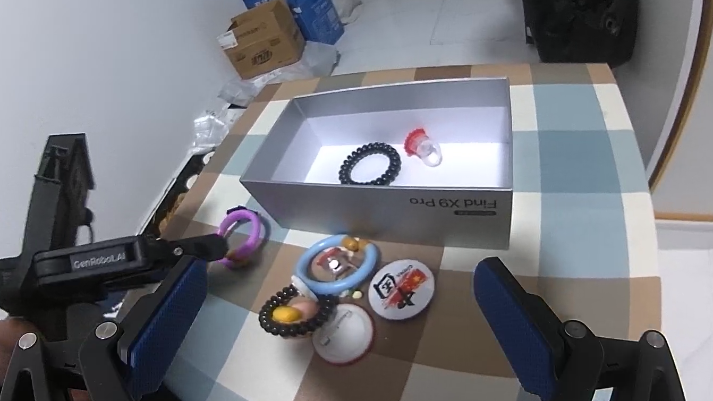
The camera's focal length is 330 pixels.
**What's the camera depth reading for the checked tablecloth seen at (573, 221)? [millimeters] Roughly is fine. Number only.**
172

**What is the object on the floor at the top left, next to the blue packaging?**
It's a brown cardboard box.

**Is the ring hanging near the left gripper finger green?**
No, it's purple.

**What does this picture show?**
A two-fingered gripper is held over a table with a checked cloth, where small rings, beaded bands and round badges lie in and around an open box.

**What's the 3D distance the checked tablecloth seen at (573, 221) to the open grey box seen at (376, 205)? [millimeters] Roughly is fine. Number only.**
132

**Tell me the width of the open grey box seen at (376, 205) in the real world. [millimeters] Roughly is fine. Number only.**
115

